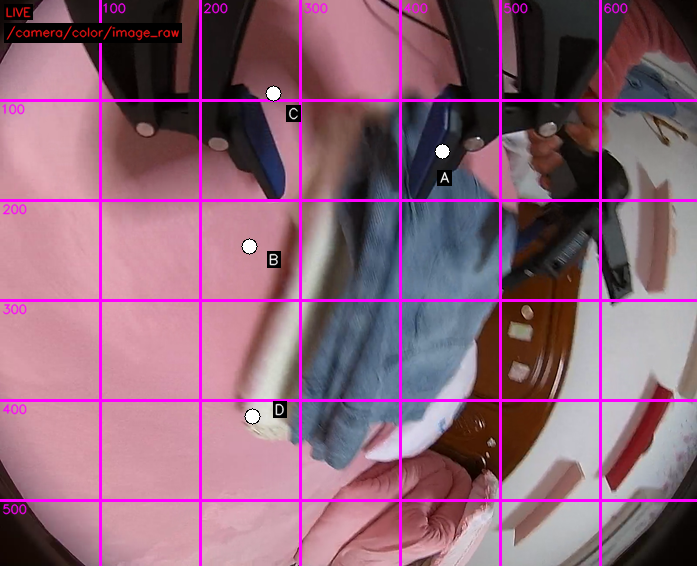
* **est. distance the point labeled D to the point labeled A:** 20 cm
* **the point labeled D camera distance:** 17 cm
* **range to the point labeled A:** 8 cm
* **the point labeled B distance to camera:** 18 cm
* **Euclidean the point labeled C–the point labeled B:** 11 cm
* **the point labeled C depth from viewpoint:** 13 cm
